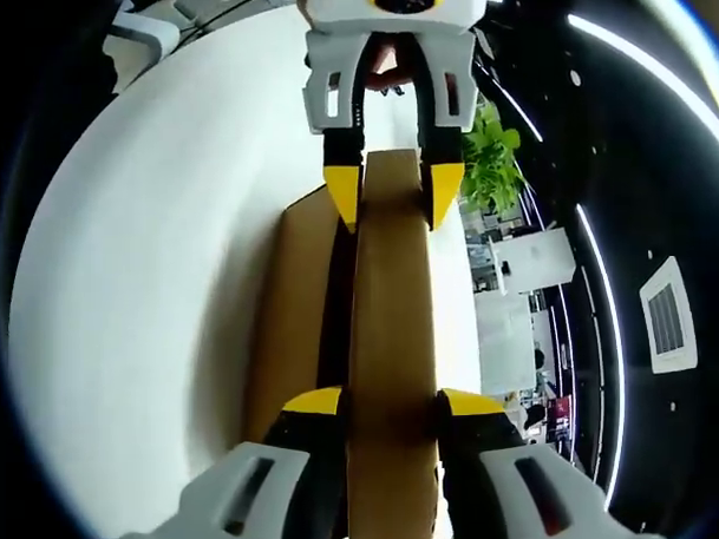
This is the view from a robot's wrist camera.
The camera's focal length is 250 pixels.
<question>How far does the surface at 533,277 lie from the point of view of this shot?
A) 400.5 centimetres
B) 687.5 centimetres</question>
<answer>A)</answer>
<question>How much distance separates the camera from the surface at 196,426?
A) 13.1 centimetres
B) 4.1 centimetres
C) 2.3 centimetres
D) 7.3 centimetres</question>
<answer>A)</answer>
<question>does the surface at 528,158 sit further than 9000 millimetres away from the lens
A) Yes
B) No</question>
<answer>B)</answer>
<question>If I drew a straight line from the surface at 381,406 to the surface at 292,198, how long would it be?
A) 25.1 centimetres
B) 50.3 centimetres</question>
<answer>A)</answer>
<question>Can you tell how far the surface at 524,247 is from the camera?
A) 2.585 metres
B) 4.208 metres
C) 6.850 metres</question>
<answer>B)</answer>
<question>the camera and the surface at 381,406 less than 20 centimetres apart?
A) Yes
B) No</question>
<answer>A)</answer>
